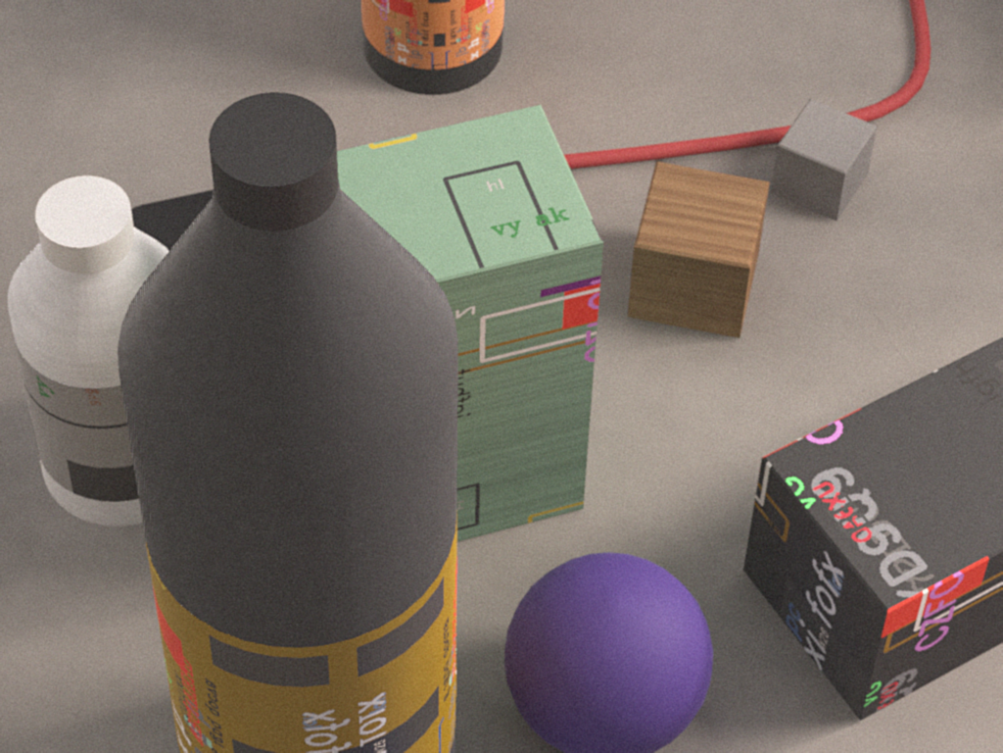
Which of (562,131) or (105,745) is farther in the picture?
(562,131)

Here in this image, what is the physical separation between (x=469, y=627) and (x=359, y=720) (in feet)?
0.50

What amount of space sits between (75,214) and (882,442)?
0.27 metres

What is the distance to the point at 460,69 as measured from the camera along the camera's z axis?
1045 millimetres

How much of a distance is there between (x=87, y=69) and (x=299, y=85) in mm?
86

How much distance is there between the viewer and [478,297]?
81.7 centimetres

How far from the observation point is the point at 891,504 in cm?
85.2

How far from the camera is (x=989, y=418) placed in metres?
0.87

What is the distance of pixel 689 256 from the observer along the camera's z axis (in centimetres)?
95.0

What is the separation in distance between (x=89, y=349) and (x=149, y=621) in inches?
4.22

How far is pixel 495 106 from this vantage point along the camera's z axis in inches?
41.35

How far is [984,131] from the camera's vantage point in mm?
1047

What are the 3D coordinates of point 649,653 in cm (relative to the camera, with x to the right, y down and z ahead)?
(4.7, 8.7, 82.5)

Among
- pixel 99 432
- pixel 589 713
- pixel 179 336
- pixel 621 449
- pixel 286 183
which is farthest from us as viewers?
pixel 621 449

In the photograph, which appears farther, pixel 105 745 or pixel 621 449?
pixel 621 449

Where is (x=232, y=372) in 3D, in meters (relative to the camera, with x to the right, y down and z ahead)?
(-0.066, -0.001, 0.643)

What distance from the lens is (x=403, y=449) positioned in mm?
663
